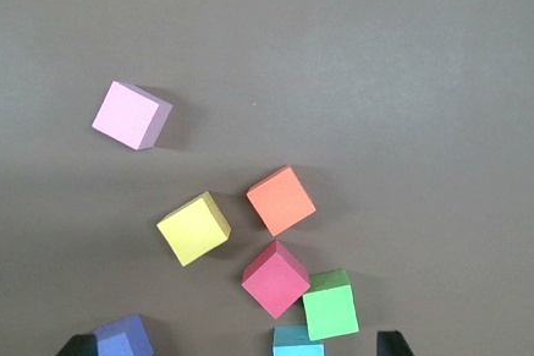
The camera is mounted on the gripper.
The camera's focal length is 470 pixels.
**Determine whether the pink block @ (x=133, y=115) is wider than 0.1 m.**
nope

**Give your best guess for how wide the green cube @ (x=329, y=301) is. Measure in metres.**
0.058 m

